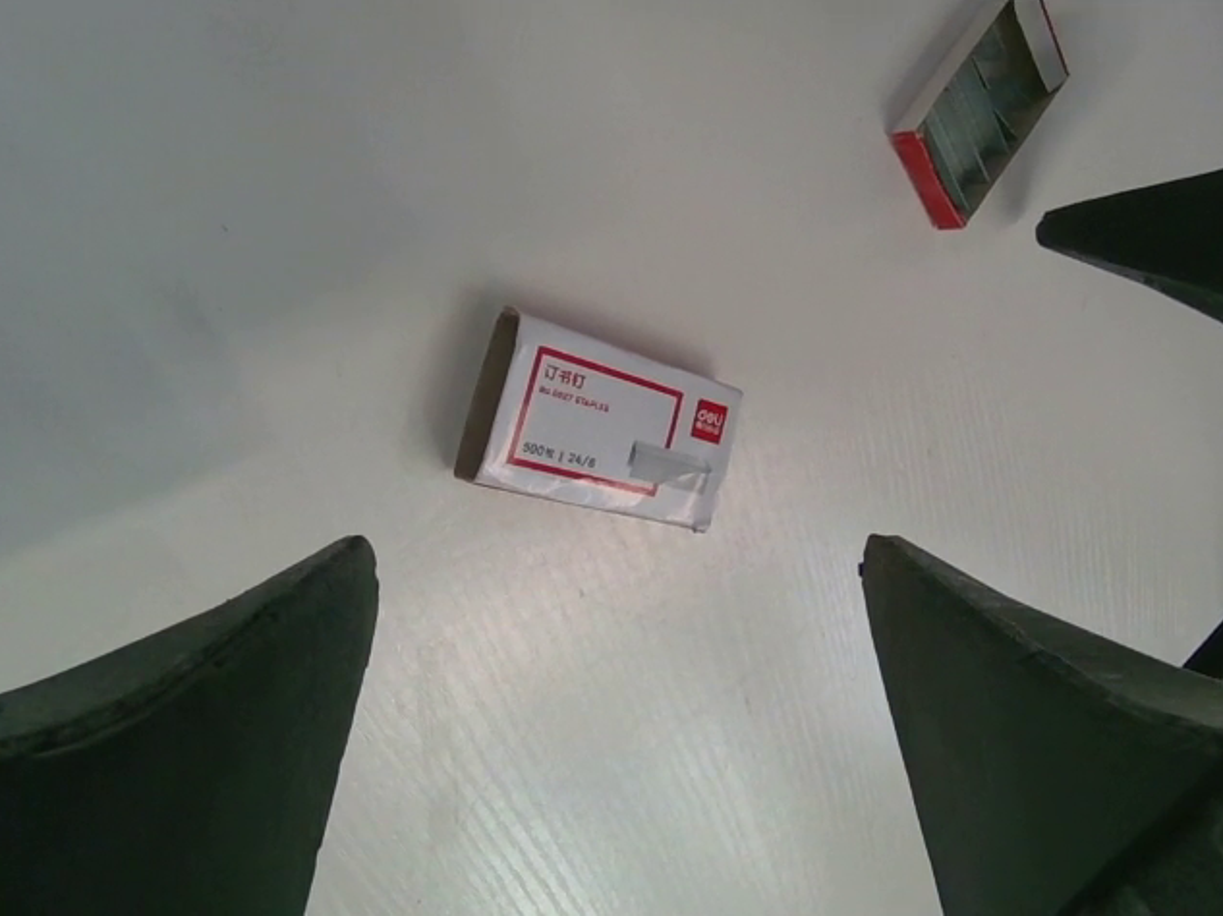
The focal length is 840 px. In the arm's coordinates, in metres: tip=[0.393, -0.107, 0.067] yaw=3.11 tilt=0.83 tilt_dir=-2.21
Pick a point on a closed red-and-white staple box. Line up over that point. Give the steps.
Closed red-and-white staple box: at (597, 420)
Where the gripper would land: (512, 496)
Offset right in the picture ≈ 0.023 m
Offset up in the picture ≈ 0.016 m
Picture right, in the arm's axes = (cos(yaw), sin(yaw)) = (cos(3.11), sin(3.11)) = (-1.000, 0.032)
Picture up, in the arm's axes = (-sin(yaw), cos(yaw)) = (-0.032, -1.000)
Move = offset right * picture right + offset up * picture up = 0.023 * (-1.000, 0.032) + 0.016 * (-0.032, -1.000) = (-0.024, -0.015) m
Target = tip + move = (0.393, -0.107) + (-0.024, -0.015) = (0.369, -0.122) m
Length of the move = sqrt((-0.024)^2 + (-0.015)^2) = 0.028 m
Lined up already (within 0.02 m)? 0.028 >= 0.02, so no
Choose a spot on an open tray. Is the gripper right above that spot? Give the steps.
Open tray: at (974, 109)
Where the gripper would land: (512, 496)
Offset right in the picture ≈ 0.154 m
Offset up in the picture ≈ 0.096 m
Picture right, in the arm's axes = (cos(yaw), sin(yaw)) = (cos(3.11), sin(3.11)) = (-1.000, 0.032)
Picture up, in the arm's axes = (-sin(yaw), cos(yaw)) = (-0.032, -1.000)
Move = offset right * picture right + offset up * picture up = 0.154 * (-1.000, 0.032) + 0.096 * (-0.032, -1.000) = (-0.157, -0.091) m
Target = tip + move = (0.393, -0.107) + (-0.157, -0.091) = (0.236, -0.198) m
Length of the move = sqrt((-0.157)^2 + (-0.091)^2) = 0.181 m
Lined up (within 0.02 m)? 0.181 >= 0.02, so no
